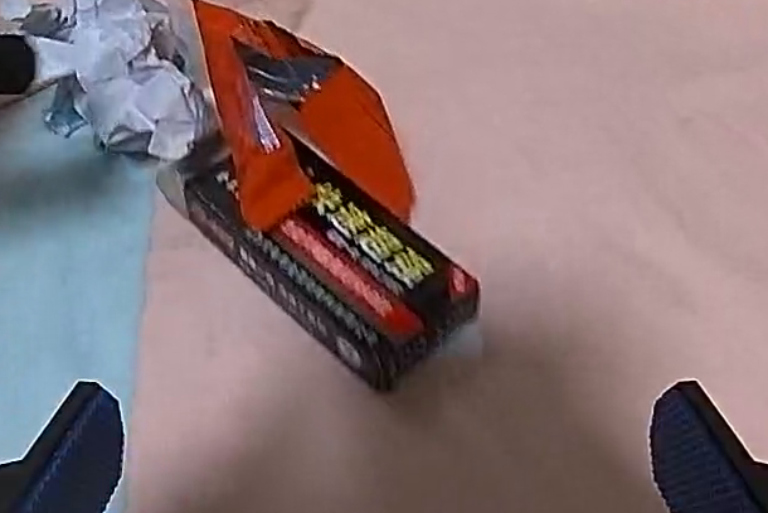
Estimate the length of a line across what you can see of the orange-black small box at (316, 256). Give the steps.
True span ≈ 4.7 cm
Opposite edges: (278, 303), (366, 196)
Apparent span = √((366 - 278)² + (303 - 196)²) = 139 px
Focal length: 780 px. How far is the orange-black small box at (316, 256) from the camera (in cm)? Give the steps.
Depth = focal length × true span / apparent span = 780 × 4.7 / 139 = 26.4 cm
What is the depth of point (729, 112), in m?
0.309
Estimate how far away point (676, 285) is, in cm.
25.0
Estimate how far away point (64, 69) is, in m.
0.282
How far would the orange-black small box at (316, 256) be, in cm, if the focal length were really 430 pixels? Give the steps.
Depth = focal length × true span / apparent span = 430 × 4.7 / 139 = 14.5 cm
